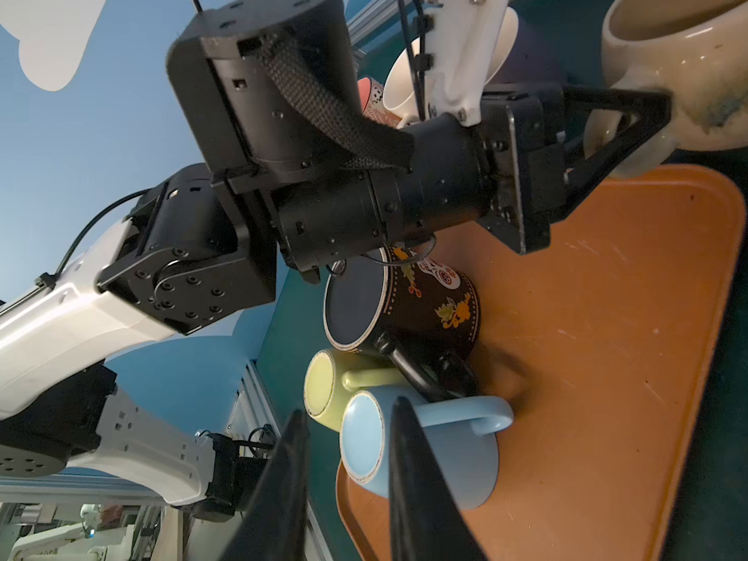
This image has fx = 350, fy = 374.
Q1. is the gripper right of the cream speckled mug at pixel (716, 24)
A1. no

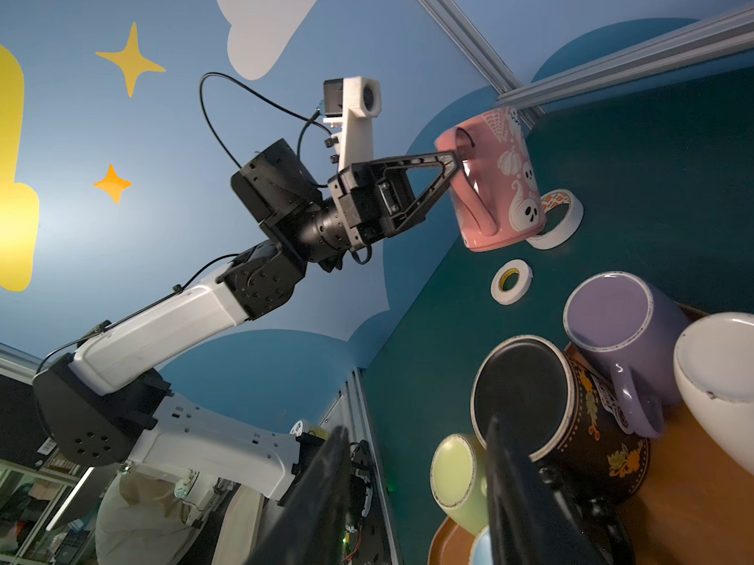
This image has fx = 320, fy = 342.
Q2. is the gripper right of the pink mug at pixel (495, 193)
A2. no

